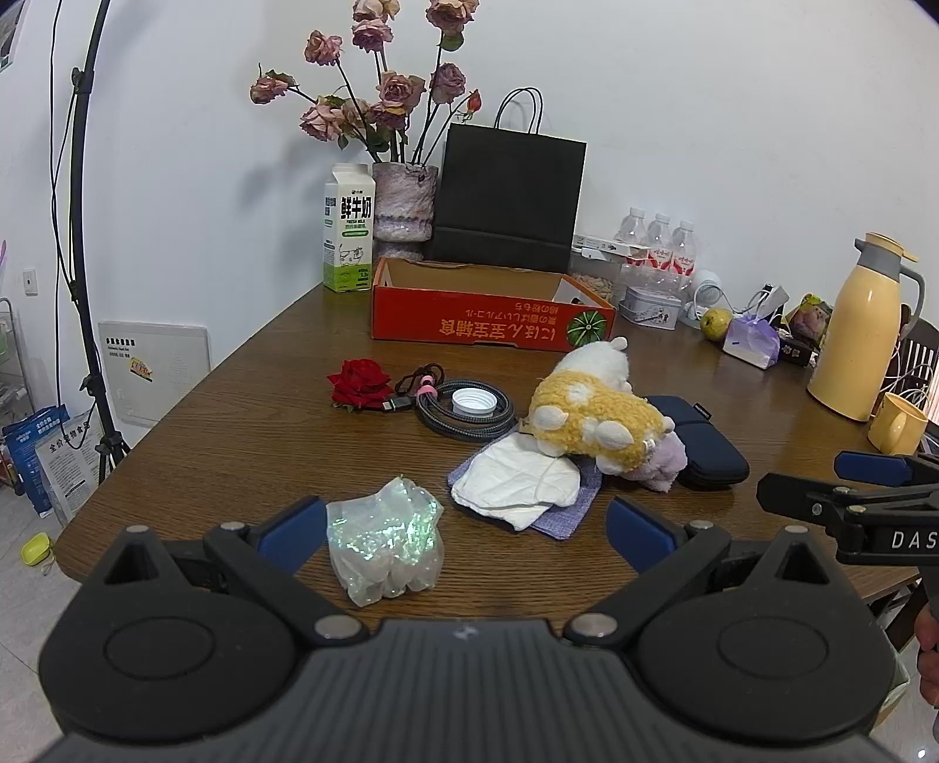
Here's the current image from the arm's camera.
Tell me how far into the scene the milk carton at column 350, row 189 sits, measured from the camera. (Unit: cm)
Approximately 67.7 centimeters.
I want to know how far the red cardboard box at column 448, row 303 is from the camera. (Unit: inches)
Approximately 21.2 inches.
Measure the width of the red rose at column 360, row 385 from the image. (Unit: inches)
1.9 inches, roughly.
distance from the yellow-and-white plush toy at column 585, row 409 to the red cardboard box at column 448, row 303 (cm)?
Roughly 28.6 centimeters in a straight line.
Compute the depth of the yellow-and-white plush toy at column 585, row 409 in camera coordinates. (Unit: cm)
The camera is 30.2 centimeters from the yellow-and-white plush toy at column 585, row 409.
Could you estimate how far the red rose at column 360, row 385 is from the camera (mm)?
Maybe 380 millimeters.
